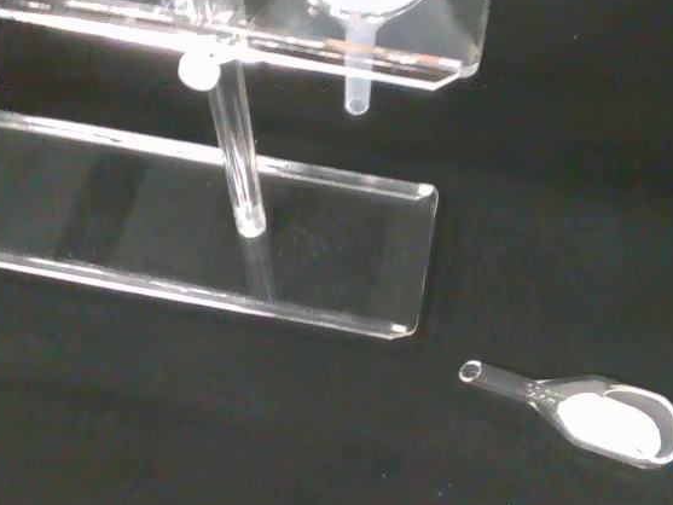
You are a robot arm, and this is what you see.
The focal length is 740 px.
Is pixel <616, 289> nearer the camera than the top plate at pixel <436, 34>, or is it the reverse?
the top plate at pixel <436, 34>
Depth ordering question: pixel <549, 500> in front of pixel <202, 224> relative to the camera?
yes
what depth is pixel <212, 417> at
about 36.1 cm
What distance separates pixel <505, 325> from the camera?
about 38.8 cm
